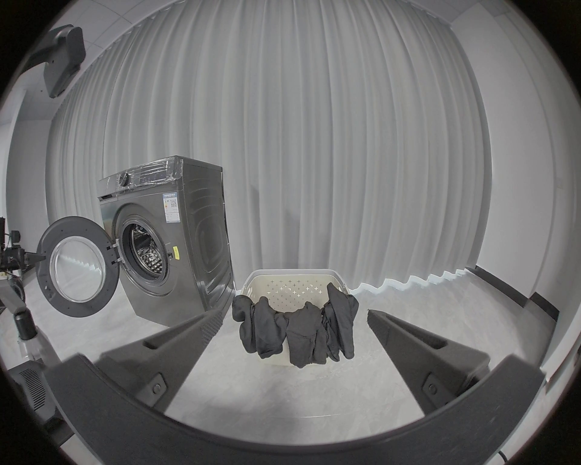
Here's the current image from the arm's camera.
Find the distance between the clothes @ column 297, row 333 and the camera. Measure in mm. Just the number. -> 415
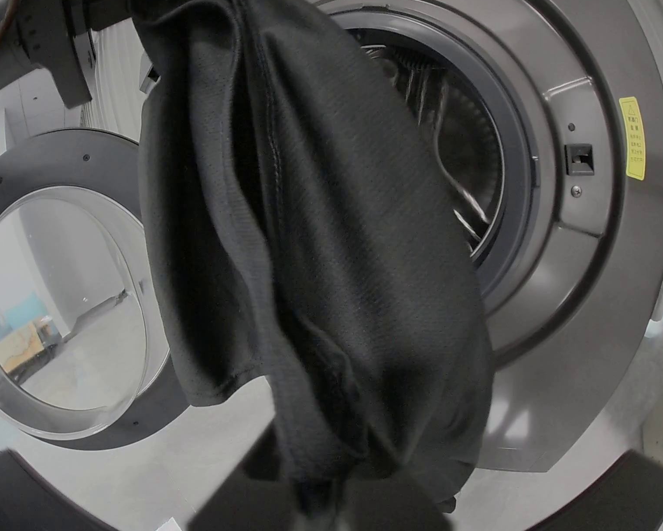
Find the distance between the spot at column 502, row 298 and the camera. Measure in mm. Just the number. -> 168
